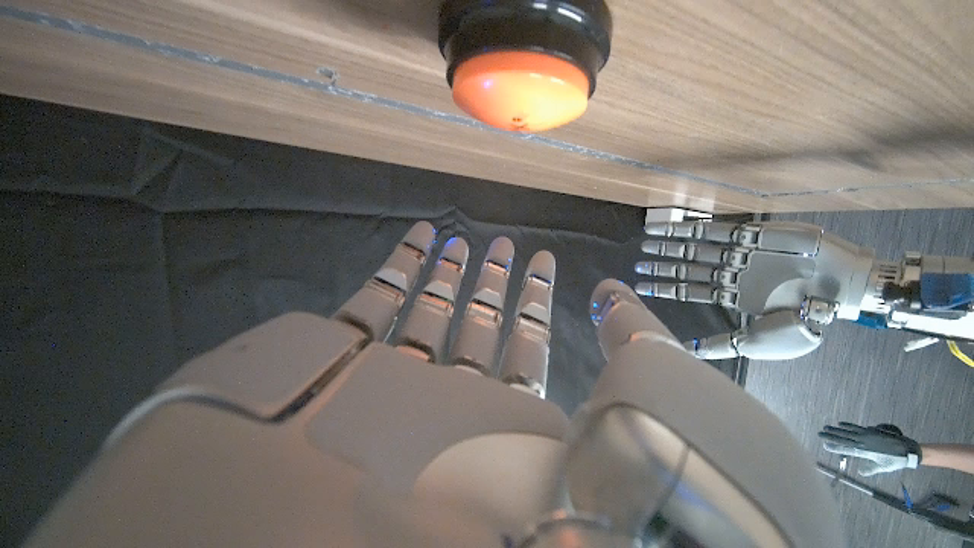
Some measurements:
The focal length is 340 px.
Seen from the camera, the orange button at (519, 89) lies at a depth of 15.1 cm.
